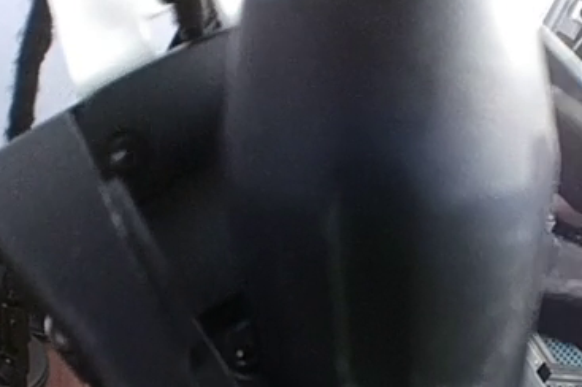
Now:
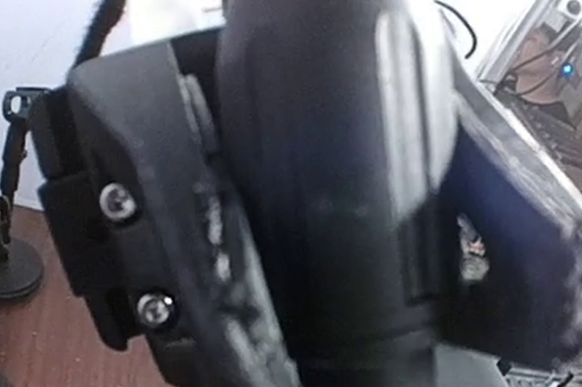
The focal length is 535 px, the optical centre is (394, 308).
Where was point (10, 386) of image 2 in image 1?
out of view
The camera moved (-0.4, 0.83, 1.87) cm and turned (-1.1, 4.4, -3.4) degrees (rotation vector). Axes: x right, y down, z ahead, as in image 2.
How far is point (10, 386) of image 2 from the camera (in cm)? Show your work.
Same point in image 1: out of view, so can't triangulate
Estimated depth ≈ 41.7 cm
